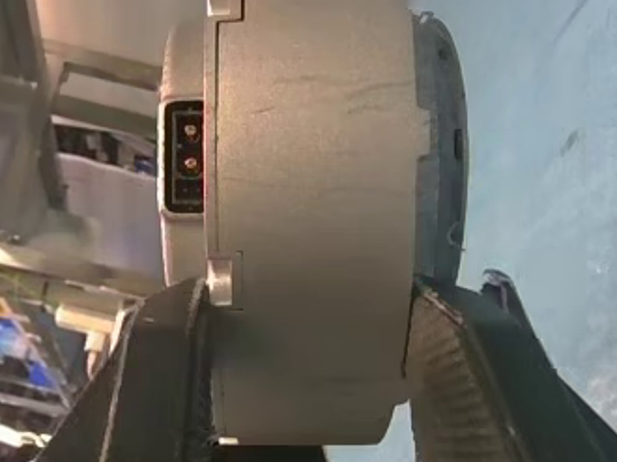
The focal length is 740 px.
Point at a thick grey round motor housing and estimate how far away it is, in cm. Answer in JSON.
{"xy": [313, 201], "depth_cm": 9.1}
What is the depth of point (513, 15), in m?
0.389
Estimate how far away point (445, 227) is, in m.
0.099
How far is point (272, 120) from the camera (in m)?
0.092
